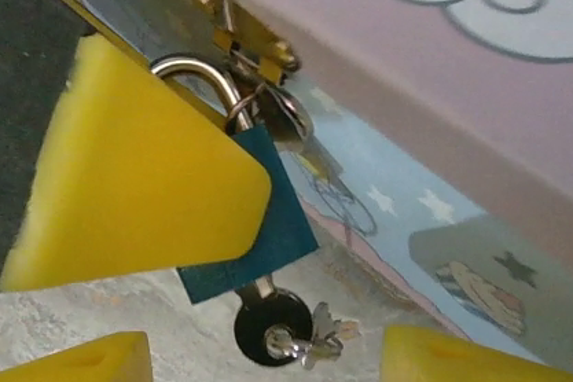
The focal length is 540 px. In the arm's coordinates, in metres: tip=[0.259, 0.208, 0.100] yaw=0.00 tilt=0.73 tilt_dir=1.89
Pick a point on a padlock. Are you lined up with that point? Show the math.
Padlock: pixel (272, 227)
Going straight down, the gripper lands at: (271, 352)
Offset right in the picture ≈ 0.003 m
Offset up in the picture ≈ 0.022 m
Picture right, in the arm's axes = (cos(yaw), sin(yaw)) = (cos(0.00), sin(0.00)) = (1.000, 0.000)
Picture up, in the arm's axes = (-sin(yaw), cos(yaw)) = (0.000, 1.000)
Move = offset right * picture right + offset up * picture up = 0.003 * (1.000, 0.000) + 0.022 * (0.000, 1.000) = (0.003, 0.022) m
Target = tip + move = (0.259, 0.208) + (0.003, 0.022) = (0.262, 0.230) m
Distance to move = sqrt(0.003^2 + 0.022^2) = 0.022 m
Lined up (within 0.02 m)? 0.022 >= 0.02, so no
